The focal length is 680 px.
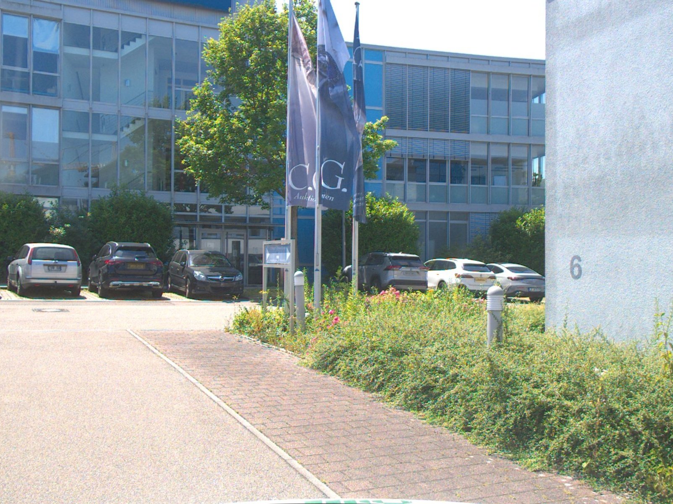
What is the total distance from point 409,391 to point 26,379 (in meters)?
4.37

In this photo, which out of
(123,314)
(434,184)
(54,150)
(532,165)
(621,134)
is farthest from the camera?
(532,165)

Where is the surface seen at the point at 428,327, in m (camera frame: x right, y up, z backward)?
(1.16, -0.92, -8.66)

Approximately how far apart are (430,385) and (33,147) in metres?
26.1

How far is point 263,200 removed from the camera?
27.1 meters

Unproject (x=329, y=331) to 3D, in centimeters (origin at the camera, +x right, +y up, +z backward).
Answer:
(-10, -108, -970)

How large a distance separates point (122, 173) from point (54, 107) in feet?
14.3

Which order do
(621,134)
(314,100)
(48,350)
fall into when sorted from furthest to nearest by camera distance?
(314,100)
(621,134)
(48,350)

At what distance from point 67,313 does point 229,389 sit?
9.86 metres

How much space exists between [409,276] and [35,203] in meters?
13.9

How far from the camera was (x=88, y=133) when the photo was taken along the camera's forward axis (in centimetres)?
2924

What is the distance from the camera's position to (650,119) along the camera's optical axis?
10386 millimetres

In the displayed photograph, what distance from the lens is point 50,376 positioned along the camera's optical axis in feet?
26.1

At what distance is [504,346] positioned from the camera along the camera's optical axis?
264 inches

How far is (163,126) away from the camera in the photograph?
3216cm

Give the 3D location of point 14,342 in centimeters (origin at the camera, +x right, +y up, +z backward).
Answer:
(-505, -135, -1055)

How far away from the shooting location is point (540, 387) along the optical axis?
5678 mm

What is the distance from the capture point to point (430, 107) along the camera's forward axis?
1406 inches

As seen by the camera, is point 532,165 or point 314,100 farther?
point 532,165

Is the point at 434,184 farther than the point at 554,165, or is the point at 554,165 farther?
the point at 434,184

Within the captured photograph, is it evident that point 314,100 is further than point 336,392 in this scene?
Yes

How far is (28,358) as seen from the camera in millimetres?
9119

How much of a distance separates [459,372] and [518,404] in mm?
629
